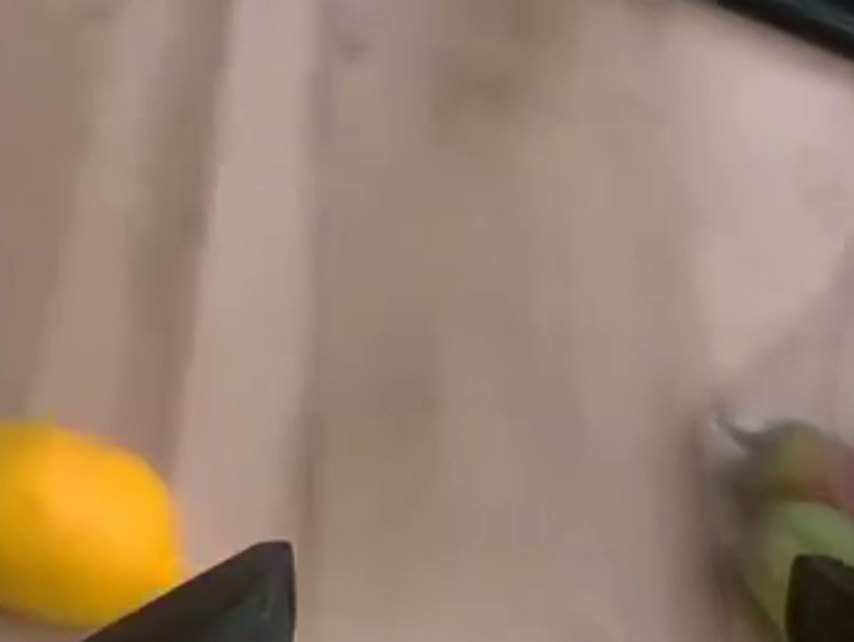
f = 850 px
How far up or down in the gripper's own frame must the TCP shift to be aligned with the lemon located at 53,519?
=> down: 40 mm
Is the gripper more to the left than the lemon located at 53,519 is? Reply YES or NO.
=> NO
